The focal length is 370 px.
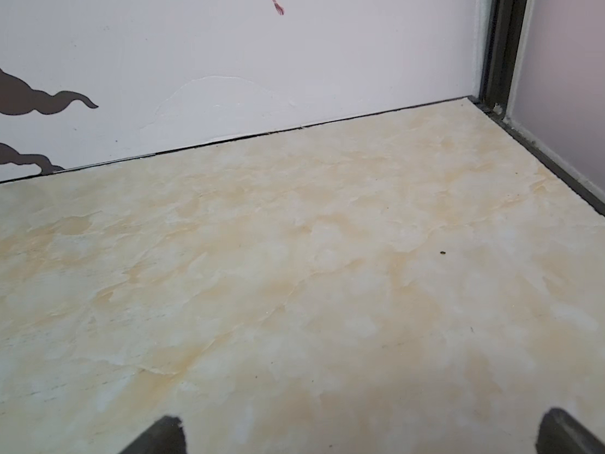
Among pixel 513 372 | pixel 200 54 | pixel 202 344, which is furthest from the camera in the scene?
pixel 200 54

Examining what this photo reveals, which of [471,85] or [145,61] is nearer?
[145,61]

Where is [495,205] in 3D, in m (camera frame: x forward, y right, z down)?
(0.284, 0.161, -0.016)

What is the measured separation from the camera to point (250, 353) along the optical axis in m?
0.232

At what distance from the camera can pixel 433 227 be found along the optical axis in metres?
0.280

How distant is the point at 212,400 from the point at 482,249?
19.9 cm

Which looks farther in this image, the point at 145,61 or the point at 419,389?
the point at 145,61

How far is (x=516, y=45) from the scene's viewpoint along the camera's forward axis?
415 millimetres

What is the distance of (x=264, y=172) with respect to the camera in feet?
1.256

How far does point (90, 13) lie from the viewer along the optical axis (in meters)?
0.415

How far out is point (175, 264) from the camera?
11.98 inches

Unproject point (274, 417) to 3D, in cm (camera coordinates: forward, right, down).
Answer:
(20.0, -1.3, 9.4)

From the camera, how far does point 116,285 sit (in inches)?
11.75

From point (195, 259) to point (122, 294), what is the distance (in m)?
0.053

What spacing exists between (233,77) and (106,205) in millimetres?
195

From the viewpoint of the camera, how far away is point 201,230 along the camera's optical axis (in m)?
0.331

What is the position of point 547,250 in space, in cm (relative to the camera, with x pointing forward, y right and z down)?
(24.0, 17.7, 1.6)

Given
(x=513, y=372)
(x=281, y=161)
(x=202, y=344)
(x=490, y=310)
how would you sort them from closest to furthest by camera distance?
(x=513, y=372) → (x=490, y=310) → (x=202, y=344) → (x=281, y=161)

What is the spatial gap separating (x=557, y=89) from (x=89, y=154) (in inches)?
21.65

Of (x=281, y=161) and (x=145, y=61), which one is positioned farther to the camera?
(x=145, y=61)

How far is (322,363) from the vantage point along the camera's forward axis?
0.216 metres

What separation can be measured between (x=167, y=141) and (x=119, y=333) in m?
0.283

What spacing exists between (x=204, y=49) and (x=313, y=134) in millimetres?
153
